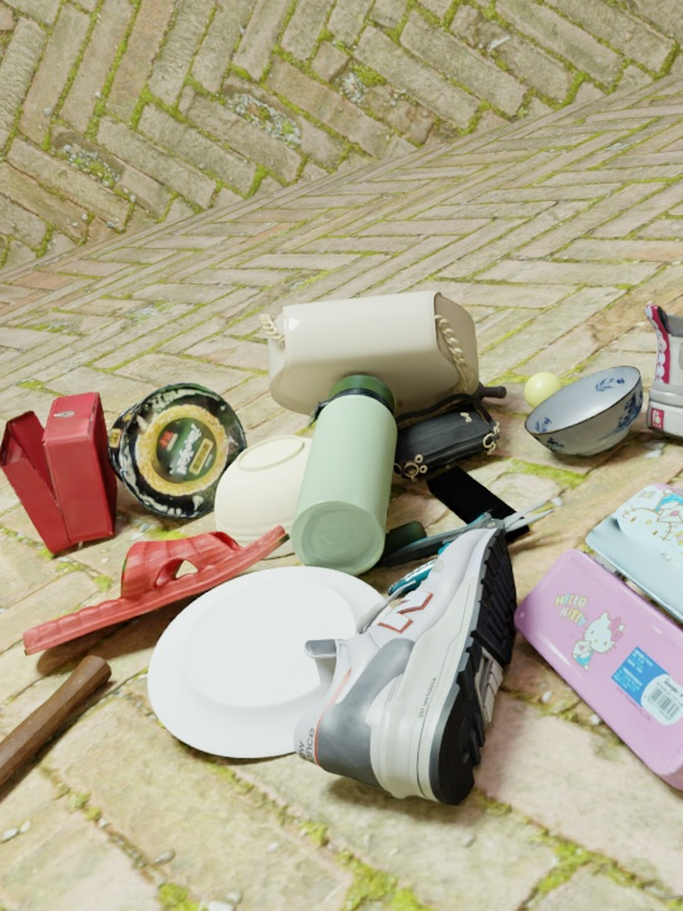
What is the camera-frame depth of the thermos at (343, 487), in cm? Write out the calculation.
Edge pixels: (372, 376), (330, 569)
Real size across the line of sight ≈ 17.1 cm
Size in pixels = sqrt((372 - 330)^2 + (569 - 376)^2) = 198 px
Focal length ≈ 1160 px
Distance from the camera = focal length * real size / size in pixels = 1160 * 17.1 / 198 = 100.2 cm
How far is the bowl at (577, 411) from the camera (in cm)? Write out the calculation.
Edge pixels: (526, 430), (640, 373)
Real size across the line of sight ≈ 11.5 cm
Size in pixels = sqrt((640 - 526)^2 + (430 - 373)^2) = 127 px
Distance from the camera = focal length * real size / size in pixels = 1160 * 11.5 / 127 = 105.0 cm
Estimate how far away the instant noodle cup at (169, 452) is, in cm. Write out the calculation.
Edge pixels: (108, 446), (246, 446)
Real size across the line of sight ≈ 14.5 cm
Size in pixels = 246 - 108 = 138 px
Distance from the camera = focal length * real size / size in pixels = 1160 * 14.5 / 138 = 121.9 cm
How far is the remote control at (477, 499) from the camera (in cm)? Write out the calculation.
Edge pixels: (436, 472), (518, 538)
Real size across the line of sight ≈ 9.2 cm
Size in pixels = sqrt((518 - 436)^2 + (538 - 472)^2) = 105 px
Distance from the camera = focal length * real size / size in pixels = 1160 * 9.2 / 105 = 101.6 cm
